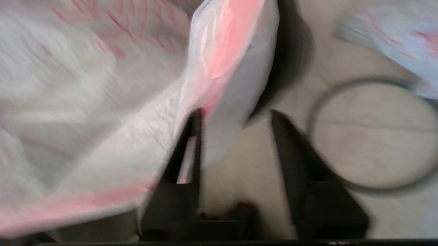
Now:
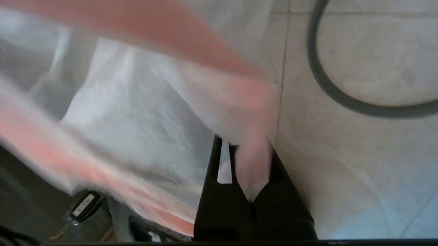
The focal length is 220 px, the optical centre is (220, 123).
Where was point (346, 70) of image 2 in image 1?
[335, 158]
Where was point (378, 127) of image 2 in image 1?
[367, 204]
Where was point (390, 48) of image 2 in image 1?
[361, 145]
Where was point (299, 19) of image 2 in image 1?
[300, 124]
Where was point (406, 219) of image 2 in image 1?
out of view
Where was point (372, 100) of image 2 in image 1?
[357, 181]
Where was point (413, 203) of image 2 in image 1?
out of view
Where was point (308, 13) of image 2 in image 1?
[305, 121]
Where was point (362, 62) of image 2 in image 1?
[344, 153]
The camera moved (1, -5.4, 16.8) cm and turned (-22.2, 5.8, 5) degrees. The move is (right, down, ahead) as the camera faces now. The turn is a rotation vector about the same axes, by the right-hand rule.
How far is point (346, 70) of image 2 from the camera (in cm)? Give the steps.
Same point in image 1: (335, 158)
Lens distortion: small
Without the rotation = (335, 158) rotated by (22.2, -5.8, -5) degrees = (309, 63)
Shift in x = 309 − 346 = -37 px
Pixels from centre = 309 − 220 = 89 px
Depth = (focal length × move right − pixels from centre × move ahead) / shift = (220 × 1 − 89 × 16.8) / (-37) = (220 − 1495.2) / (-37) = -1275.2 / (-37) = 34.5 cm
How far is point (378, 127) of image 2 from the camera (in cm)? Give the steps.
Same point in image 1: (367, 204)
Lens distortion: small
Without the rotation = (367, 204) rotated by (22.2, -5.8, -5) degrees = (333, 103)
Shift in x = 333 − 378 = -45 px
Pixels from centre = 333 − 220 = 113 px
Depth = (focal length × move right − pixels from centre × move ahead) / shift = (220 × 1 − 113 × 16.8) / (-45) = (220 − 1898.4) / (-45) = -1678.4 / (-45) = 37.3 cm
